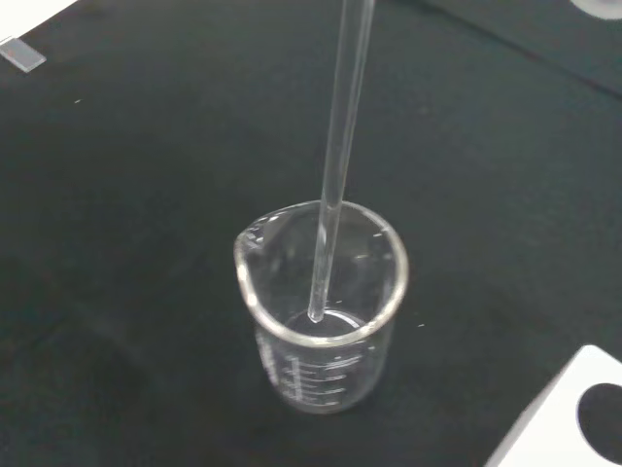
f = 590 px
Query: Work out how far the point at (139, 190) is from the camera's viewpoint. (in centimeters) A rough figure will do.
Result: 39 centimeters
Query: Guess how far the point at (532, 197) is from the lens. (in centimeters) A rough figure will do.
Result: 38 centimeters
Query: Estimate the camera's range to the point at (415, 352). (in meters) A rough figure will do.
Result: 0.32 meters
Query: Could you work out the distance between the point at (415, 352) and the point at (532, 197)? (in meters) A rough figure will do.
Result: 0.13 meters
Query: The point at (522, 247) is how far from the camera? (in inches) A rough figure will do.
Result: 14 inches
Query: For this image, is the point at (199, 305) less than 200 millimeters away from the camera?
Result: Nope
